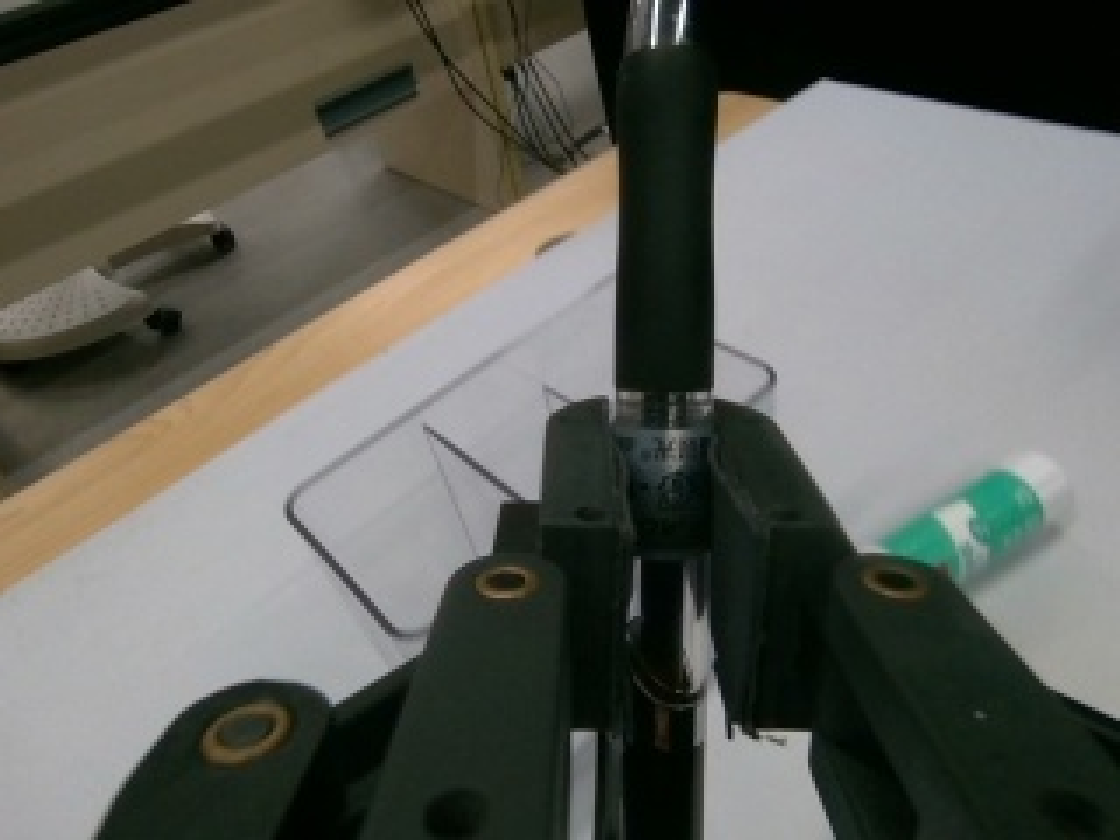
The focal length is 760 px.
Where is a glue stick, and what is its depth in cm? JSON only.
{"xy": [981, 512], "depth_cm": 24.6}
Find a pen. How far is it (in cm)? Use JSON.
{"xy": [666, 264], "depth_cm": 8.7}
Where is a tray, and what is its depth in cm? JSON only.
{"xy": [411, 509], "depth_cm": 21.9}
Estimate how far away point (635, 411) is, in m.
0.09
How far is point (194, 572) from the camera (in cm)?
31.4
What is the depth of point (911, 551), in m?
0.24
